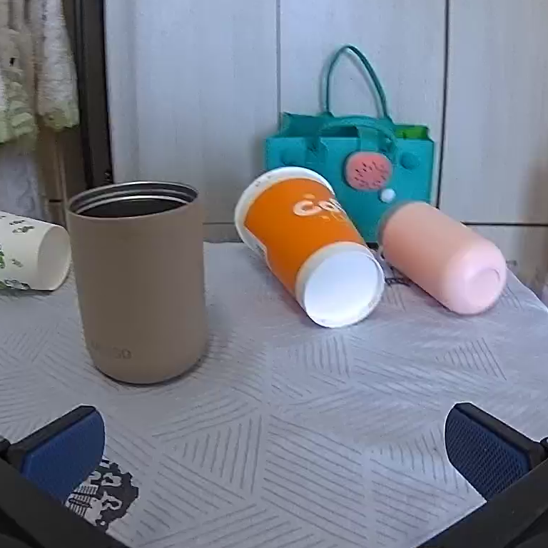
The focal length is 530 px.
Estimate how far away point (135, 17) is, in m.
0.95
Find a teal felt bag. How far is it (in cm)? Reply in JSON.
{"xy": [374, 164], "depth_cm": 86.5}
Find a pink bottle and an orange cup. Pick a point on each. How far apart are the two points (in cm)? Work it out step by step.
Pink bottle: at (430, 247), depth ≈ 38.6 cm
Orange cup: at (292, 219), depth ≈ 38.5 cm
Offset across the image ≈ 10.6 cm
Depth offset = 38.6 - 38.5 = 0.1 cm
Straight-line distance = sqrt(offset across the image^2 + depth offset^2) = sqrt(10.6^2 + 0.1^2) = 10.6 cm
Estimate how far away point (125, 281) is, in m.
0.27
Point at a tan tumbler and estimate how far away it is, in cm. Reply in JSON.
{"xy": [137, 235], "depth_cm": 25.6}
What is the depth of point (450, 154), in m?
1.09
